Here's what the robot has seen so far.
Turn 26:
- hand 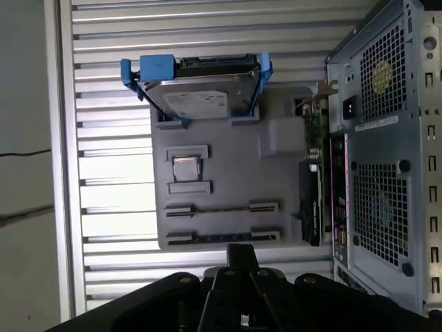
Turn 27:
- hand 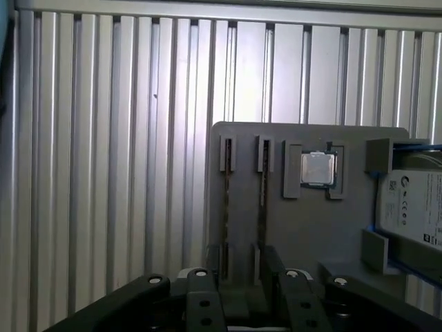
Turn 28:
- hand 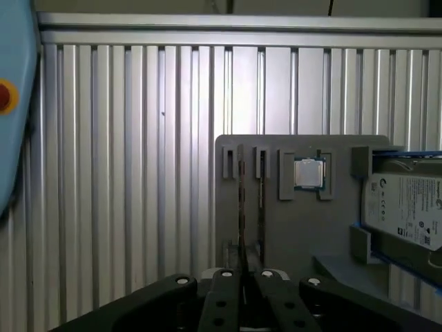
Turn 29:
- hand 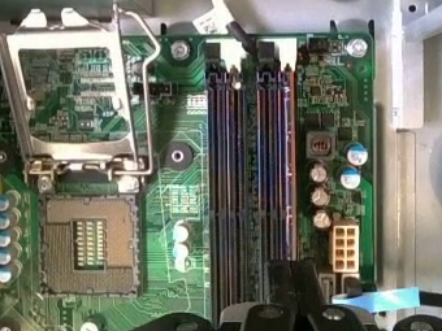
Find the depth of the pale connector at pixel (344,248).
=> Estimated at 20.1cm.
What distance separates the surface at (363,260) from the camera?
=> It's 21.2cm away.
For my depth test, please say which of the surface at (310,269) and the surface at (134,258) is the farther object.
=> The surface at (134,258) is the farther one.
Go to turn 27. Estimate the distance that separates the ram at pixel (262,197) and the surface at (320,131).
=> 9.0cm or so.
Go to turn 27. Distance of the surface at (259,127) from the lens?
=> Close to 27.5cm.
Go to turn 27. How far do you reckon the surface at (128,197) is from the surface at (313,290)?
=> I get 22.0cm.
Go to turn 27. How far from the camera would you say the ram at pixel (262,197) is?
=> About 27.7cm.
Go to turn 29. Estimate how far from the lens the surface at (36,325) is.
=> Its depth is about 22.8cm.
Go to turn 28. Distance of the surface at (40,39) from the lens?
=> It's roughly 31.7cm from the lens.
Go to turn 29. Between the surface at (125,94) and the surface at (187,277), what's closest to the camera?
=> Looks like the surface at (125,94).
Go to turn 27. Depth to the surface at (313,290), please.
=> 11.2cm from the camera.
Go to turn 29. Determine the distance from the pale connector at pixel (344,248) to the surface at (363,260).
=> ~1.7cm
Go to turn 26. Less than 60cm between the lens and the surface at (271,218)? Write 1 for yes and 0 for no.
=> 1
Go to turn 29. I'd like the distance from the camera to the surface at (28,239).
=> Roughly 22.4cm.
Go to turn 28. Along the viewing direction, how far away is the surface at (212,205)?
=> The depth is 32.4cm.
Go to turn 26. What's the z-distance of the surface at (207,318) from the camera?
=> Roughly 7.9cm from the viewpoint.
